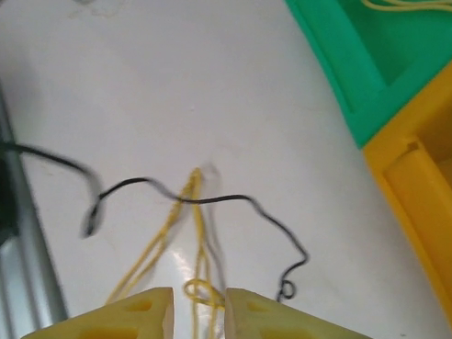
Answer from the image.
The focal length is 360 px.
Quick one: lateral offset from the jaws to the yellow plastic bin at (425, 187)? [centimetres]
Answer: 9.0 centimetres right
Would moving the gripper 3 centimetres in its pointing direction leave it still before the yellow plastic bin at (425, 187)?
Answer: yes
